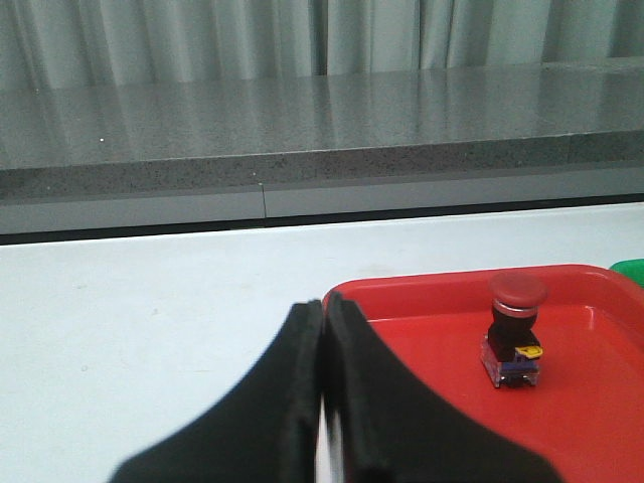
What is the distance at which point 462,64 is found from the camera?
1.174 m

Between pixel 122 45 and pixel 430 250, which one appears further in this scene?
pixel 122 45

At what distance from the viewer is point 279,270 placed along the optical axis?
532mm

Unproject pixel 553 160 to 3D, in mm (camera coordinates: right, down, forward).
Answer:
(282, -72, 607)

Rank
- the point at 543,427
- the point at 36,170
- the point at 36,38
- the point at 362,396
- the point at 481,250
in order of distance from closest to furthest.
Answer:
the point at 362,396 → the point at 543,427 → the point at 481,250 → the point at 36,170 → the point at 36,38

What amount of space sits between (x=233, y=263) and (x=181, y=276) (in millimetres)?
57

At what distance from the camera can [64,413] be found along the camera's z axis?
0.359 metres

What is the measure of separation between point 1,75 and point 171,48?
371 mm

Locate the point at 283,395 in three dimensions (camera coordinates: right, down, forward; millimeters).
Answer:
(-6, 28, 77)

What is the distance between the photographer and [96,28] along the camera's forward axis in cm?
111.0

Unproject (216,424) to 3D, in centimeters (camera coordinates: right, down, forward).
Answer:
(-1.5, 2.9, 6.9)

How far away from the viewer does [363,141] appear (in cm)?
62.6

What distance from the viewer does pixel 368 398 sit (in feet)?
0.246

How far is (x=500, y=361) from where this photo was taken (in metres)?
0.347

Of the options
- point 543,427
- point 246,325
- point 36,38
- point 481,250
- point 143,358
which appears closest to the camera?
point 543,427

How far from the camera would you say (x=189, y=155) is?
0.604 meters

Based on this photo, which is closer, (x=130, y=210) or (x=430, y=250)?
(x=430, y=250)

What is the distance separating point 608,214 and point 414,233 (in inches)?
9.49

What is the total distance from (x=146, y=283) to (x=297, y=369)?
472 mm

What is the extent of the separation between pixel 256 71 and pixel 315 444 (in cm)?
115.0

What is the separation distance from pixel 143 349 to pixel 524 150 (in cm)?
47.6

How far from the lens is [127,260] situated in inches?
22.40

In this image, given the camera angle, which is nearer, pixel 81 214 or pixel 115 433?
pixel 115 433
